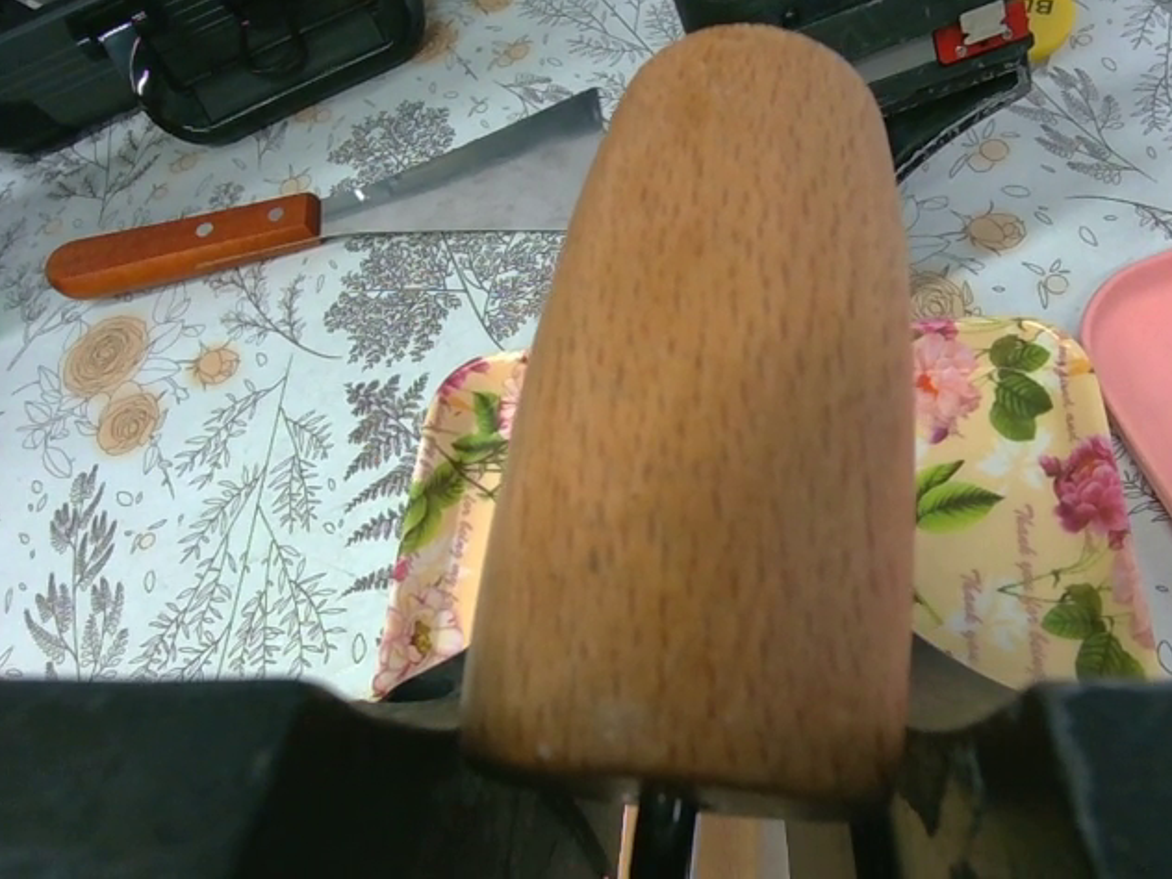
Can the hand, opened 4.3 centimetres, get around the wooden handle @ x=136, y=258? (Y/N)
Y
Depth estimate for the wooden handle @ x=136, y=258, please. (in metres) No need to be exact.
Close to 0.33 metres.
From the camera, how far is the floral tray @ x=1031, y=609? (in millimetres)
Close to 224 millimetres.
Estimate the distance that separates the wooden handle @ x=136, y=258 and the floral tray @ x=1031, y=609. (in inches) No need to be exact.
They're about 14 inches apart.
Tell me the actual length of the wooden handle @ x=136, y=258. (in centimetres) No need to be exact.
It comes to about 12 centimetres.
